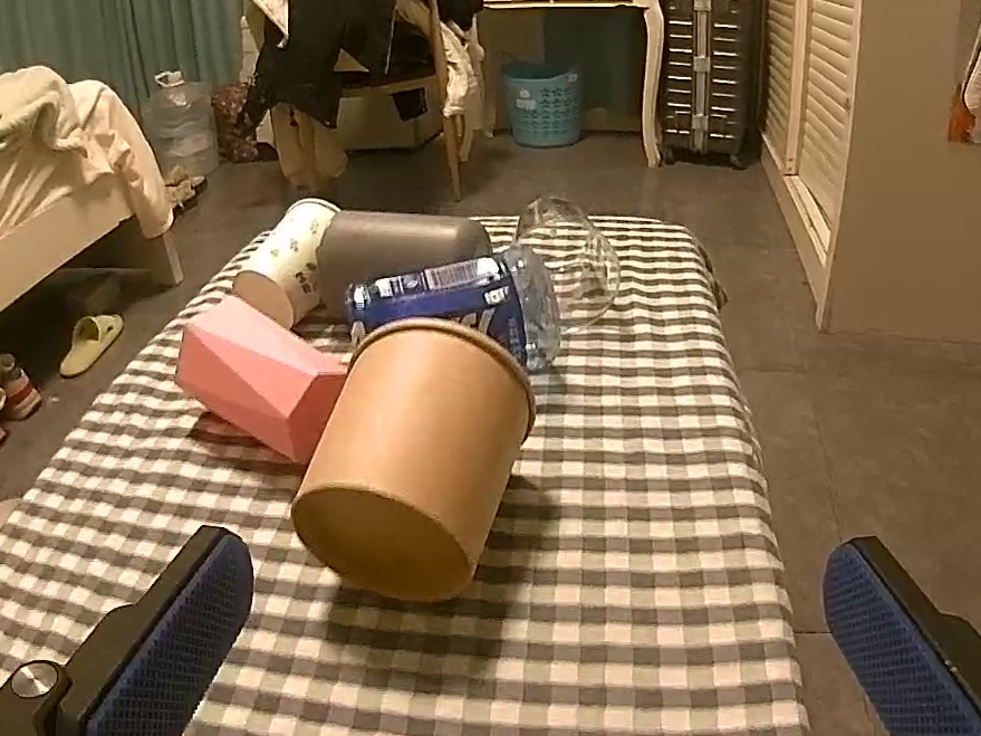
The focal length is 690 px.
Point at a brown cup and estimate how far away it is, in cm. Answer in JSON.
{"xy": [407, 476], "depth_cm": 23.2}
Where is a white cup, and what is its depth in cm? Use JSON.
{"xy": [277, 279], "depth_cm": 42.0}
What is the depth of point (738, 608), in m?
0.25
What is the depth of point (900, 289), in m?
1.31
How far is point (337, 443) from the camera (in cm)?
24.7
